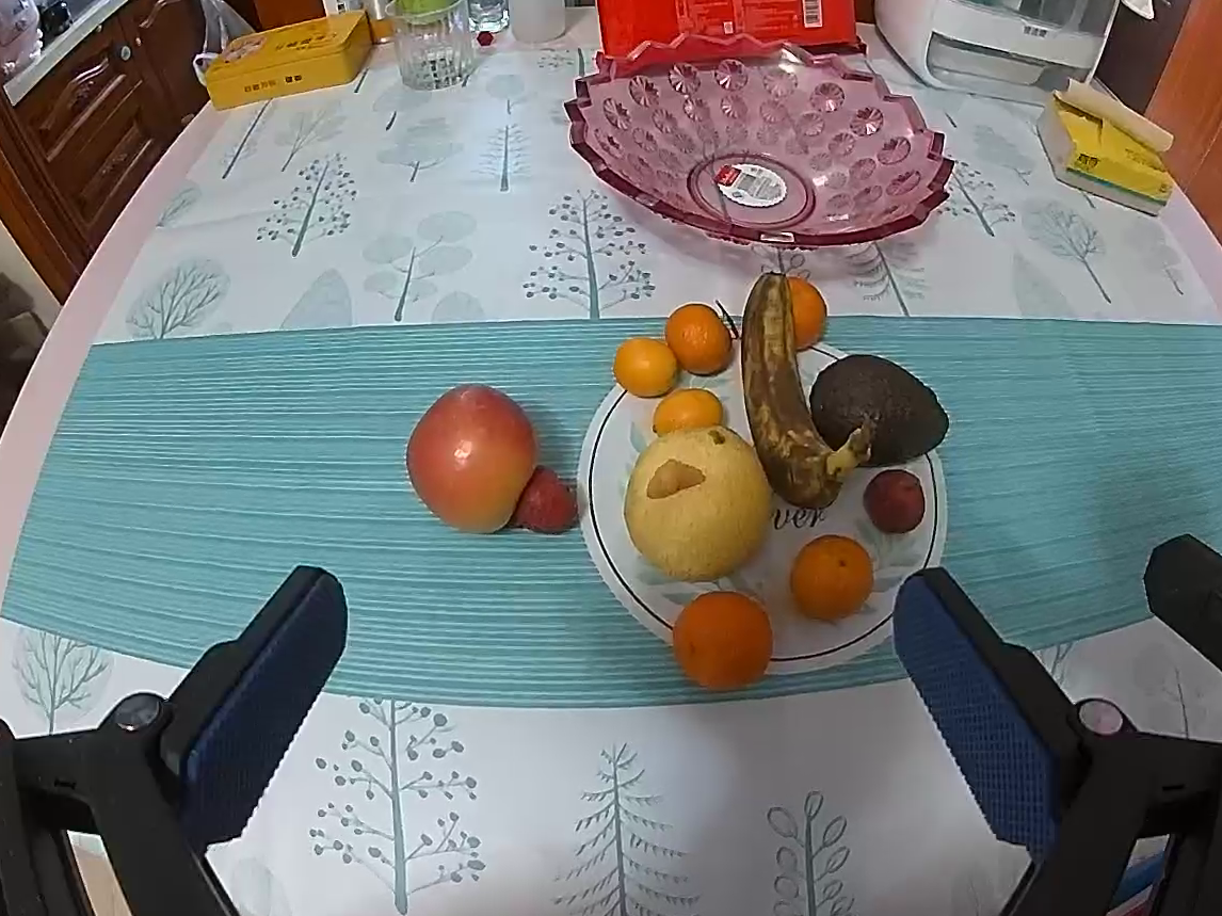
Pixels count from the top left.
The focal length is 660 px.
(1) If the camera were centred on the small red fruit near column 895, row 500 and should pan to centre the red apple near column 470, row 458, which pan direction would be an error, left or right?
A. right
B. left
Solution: A. right
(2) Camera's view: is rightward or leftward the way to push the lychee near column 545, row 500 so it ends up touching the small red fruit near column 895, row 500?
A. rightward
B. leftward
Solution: A. rightward
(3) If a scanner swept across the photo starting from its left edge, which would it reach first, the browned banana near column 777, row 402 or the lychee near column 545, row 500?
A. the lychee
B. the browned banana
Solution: A. the lychee
